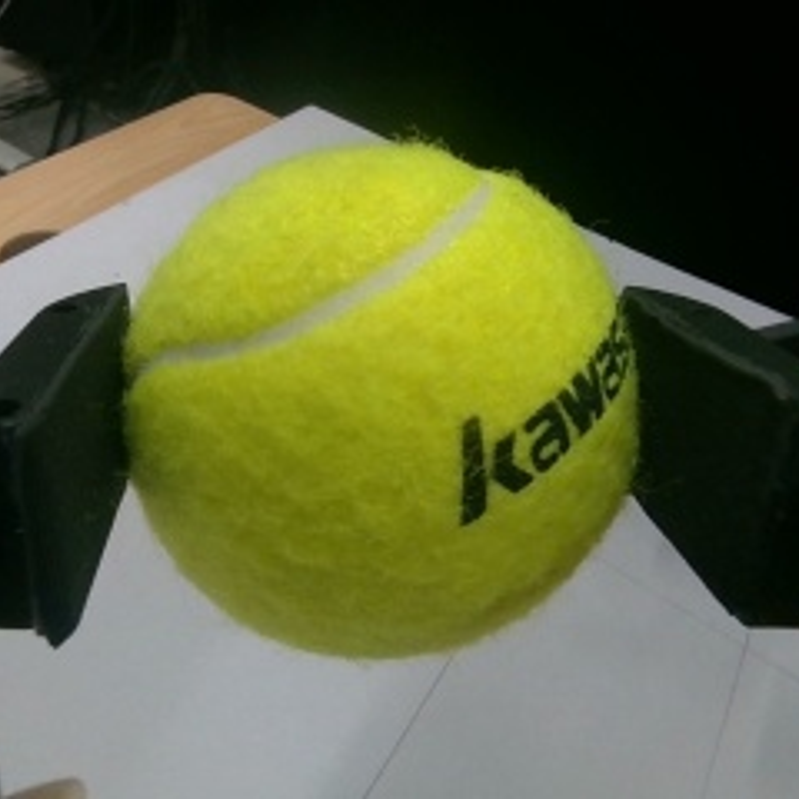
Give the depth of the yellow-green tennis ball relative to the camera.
6.2 centimetres
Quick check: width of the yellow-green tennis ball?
5.4 centimetres
